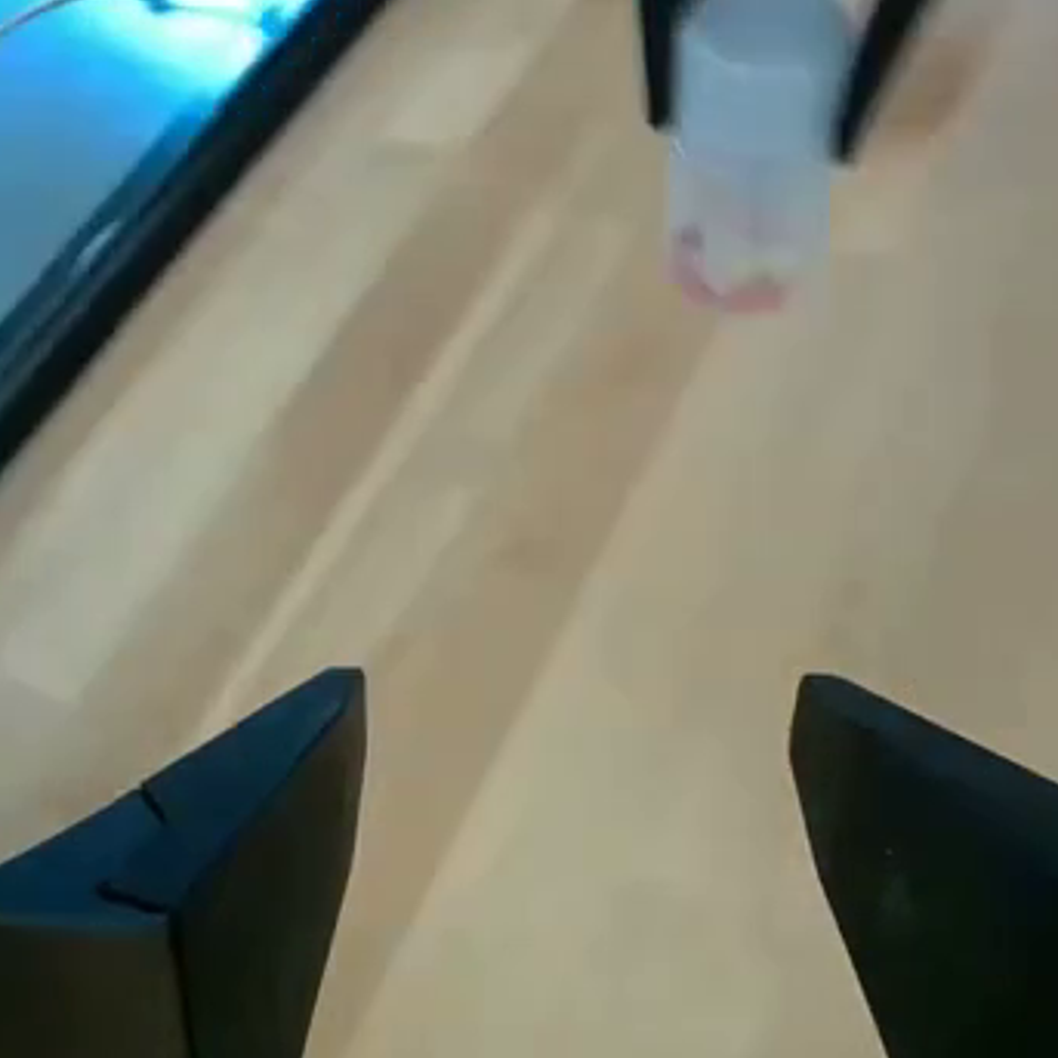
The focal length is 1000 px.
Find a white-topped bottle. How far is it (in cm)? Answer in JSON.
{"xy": [763, 35], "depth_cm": 18.5}
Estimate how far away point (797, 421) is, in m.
0.328
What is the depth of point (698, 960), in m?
0.253
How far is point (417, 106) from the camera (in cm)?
46.2
